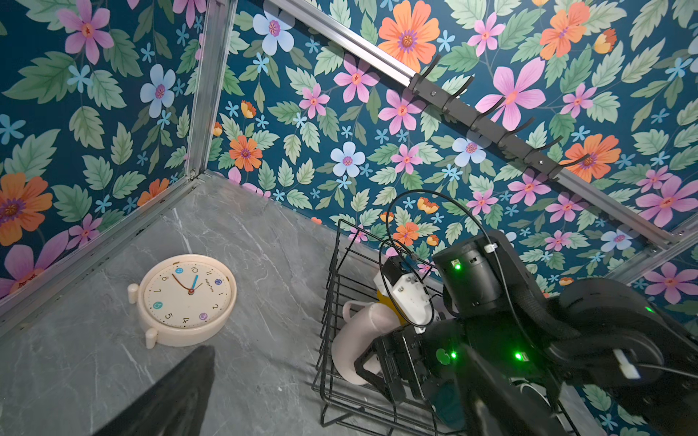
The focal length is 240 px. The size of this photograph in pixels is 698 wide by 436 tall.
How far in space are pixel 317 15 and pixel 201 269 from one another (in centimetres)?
48.5

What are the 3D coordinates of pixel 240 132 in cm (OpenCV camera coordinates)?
(-23.8, -20.8, 61.4)

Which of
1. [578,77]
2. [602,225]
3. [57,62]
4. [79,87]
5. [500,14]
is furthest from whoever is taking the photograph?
[602,225]

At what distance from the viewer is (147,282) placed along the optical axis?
1.110 feet

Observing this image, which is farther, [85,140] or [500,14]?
[500,14]

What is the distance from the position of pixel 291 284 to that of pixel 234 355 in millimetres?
161

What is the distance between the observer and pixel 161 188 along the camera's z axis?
574 mm

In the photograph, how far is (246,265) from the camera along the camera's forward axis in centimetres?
47.2

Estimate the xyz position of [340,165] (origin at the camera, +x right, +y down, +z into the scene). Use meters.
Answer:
(0.013, -0.135, 0.637)

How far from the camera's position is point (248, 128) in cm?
60.8

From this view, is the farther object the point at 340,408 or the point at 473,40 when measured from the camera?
the point at 473,40

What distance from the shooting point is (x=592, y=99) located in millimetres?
507

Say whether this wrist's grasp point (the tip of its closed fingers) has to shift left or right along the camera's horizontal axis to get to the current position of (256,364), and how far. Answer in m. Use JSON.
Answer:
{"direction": "left", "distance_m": 0.114}

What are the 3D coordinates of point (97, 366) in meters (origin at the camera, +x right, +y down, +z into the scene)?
(-0.272, 0.156, 0.279)

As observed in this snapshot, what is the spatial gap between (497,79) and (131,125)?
2.318 feet

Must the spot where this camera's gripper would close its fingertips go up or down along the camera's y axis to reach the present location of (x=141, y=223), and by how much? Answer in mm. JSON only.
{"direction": "up", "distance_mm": 47}

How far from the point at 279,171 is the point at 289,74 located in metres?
0.219

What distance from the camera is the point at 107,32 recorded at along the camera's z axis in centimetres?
31.6

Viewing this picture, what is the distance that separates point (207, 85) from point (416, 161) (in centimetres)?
51.8

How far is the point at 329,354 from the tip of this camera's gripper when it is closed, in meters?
0.352

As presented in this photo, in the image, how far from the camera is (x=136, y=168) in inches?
18.51

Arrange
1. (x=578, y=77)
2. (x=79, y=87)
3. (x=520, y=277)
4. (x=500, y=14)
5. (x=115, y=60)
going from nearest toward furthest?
1. (x=520, y=277)
2. (x=79, y=87)
3. (x=115, y=60)
4. (x=500, y=14)
5. (x=578, y=77)

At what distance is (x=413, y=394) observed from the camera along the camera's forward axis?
0.260 meters

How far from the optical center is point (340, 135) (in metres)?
0.600

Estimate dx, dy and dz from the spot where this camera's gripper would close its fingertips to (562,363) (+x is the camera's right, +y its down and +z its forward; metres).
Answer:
(0.166, 0.046, 0.083)

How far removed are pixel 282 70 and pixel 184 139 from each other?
279 millimetres

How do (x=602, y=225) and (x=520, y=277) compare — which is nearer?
(x=520, y=277)
